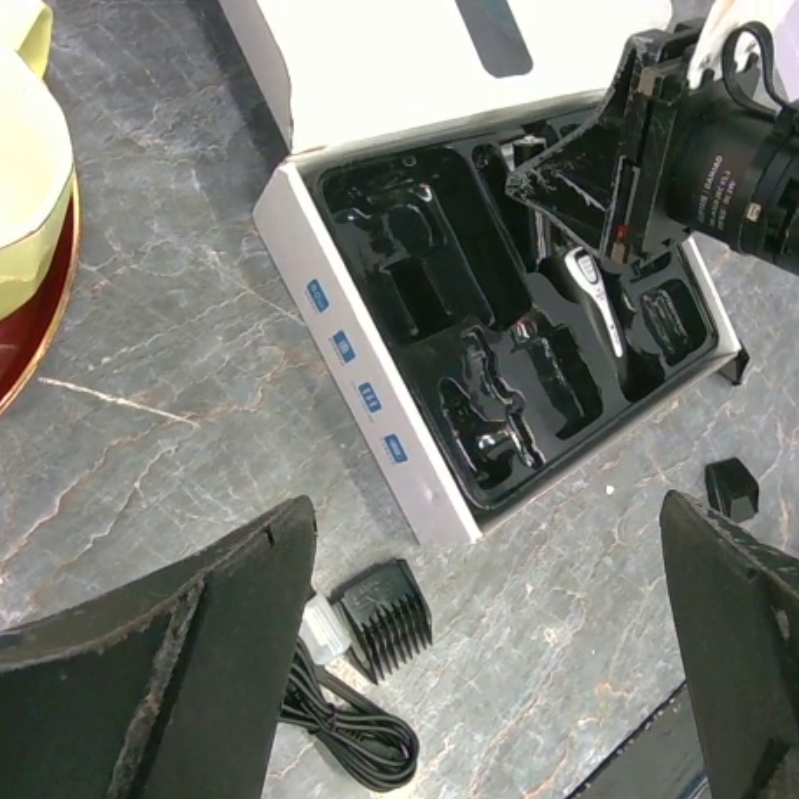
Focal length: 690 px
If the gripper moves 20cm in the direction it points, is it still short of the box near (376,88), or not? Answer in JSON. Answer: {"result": true}
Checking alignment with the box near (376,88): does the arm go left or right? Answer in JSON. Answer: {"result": "left"}
